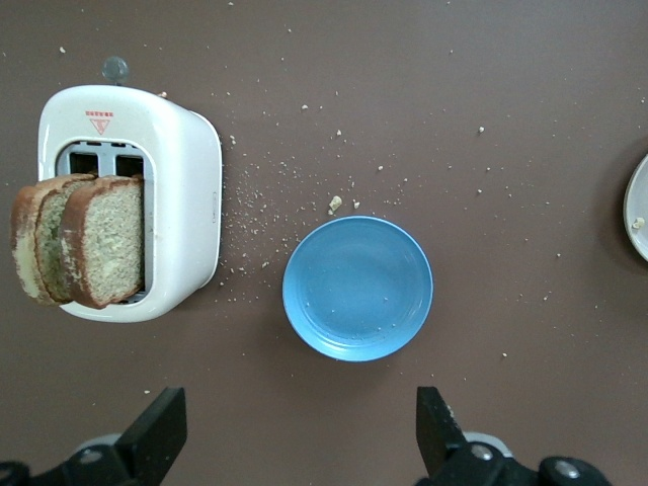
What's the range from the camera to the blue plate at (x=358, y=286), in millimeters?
532 millimeters.
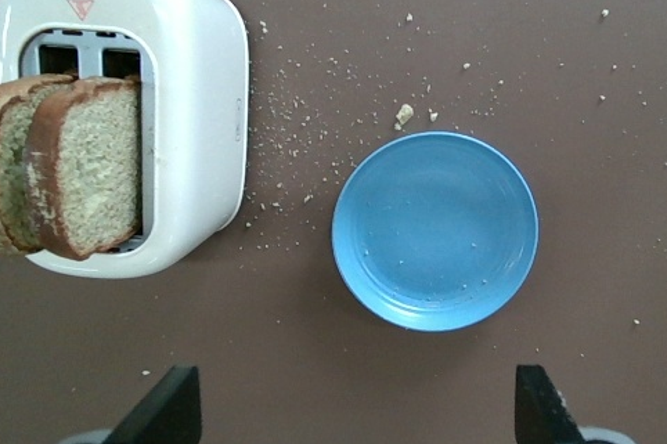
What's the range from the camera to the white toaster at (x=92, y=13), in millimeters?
341 millimeters.
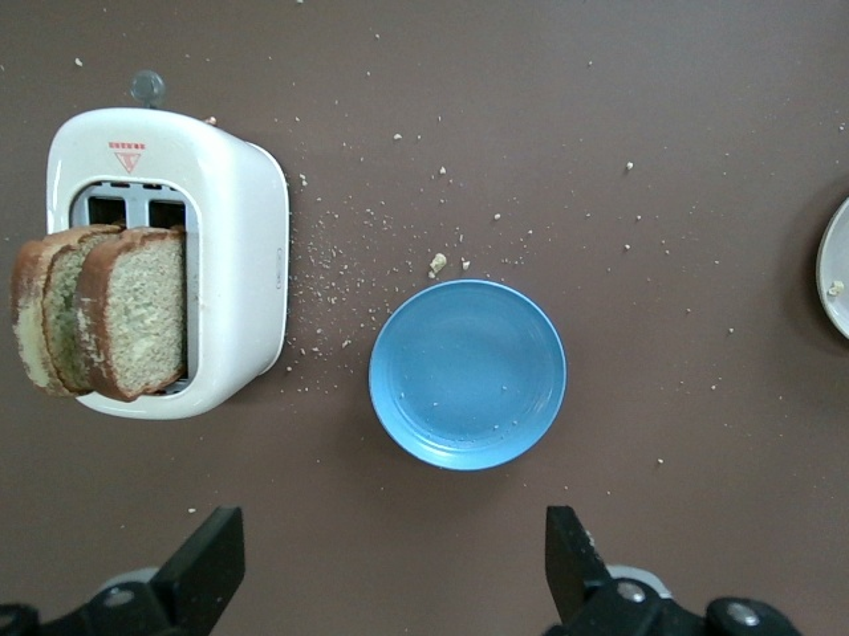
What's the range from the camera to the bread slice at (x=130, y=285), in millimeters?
308 millimeters.
